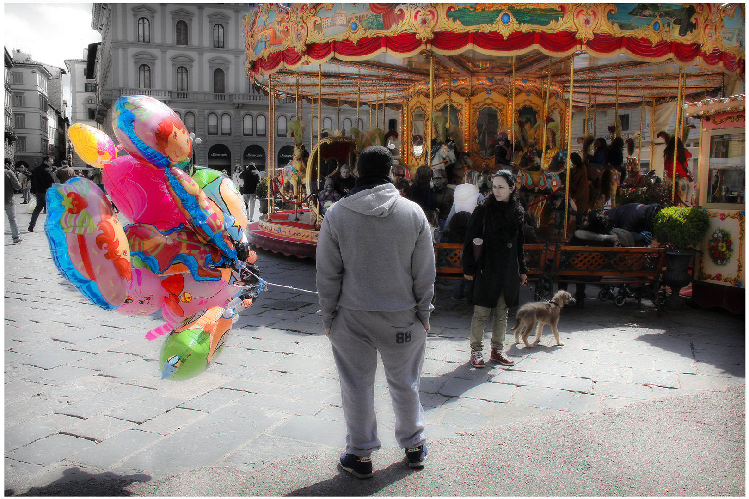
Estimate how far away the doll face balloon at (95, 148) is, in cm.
300.8
